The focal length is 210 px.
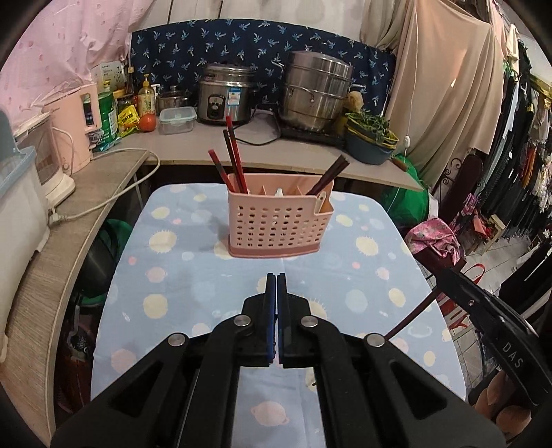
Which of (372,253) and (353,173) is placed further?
(353,173)

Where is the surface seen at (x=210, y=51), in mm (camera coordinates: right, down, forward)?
(-328, -857, 761)

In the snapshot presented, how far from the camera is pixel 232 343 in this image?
2.50 inches

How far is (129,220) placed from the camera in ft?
2.097

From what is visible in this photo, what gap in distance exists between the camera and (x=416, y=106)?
2.862 feet

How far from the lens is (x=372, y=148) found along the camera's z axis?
0.721 meters

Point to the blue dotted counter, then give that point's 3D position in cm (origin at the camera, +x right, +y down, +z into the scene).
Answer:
[193,276], at (-14.8, 9.4, 35.0)

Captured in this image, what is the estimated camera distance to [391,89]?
873mm

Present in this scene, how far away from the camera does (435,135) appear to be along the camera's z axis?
0.972 metres

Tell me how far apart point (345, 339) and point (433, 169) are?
59.16 inches

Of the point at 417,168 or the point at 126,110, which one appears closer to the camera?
the point at 126,110

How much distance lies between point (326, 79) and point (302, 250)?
627 millimetres

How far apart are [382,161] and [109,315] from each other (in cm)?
100.2

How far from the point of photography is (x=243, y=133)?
0.770m

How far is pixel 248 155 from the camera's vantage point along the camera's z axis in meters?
0.638

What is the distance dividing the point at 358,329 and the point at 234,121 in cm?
83.9

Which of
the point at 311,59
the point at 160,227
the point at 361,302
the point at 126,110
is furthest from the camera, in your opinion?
the point at 126,110

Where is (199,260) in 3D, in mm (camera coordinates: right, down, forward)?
(-146, 69, 378)
